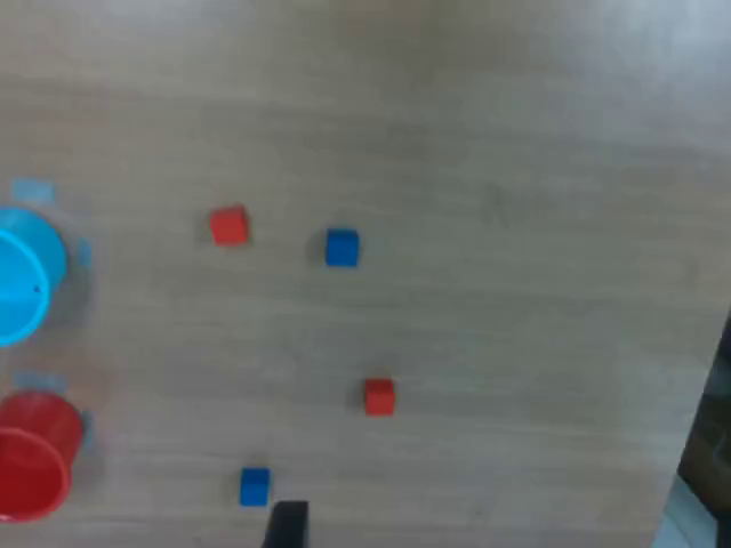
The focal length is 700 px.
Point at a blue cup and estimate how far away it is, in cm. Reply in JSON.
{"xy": [31, 246], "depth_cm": 51.3}
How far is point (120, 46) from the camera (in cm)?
52.7
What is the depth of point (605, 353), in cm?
66.7
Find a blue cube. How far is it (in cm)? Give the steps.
Location: (344, 242)
Endpoints: (342, 228), (342, 266)
Size in pixels = 266 - 228 = 38 px
Physical size ≈ 3.2 cm
Distance from the camera = focal length * physical size / size in pixels = 700 * 3.2 / 38 = 58.9 cm
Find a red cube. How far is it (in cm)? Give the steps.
Location: (379, 391)
Endpoints: (379, 379), (379, 416)
Size in pixels = 416 - 379 = 37 px
Physical size ≈ 3.3 cm
Distance from the camera = focal length * physical size / size in pixels = 700 * 3.3 / 37 = 62.4 cm
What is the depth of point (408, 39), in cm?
54.5
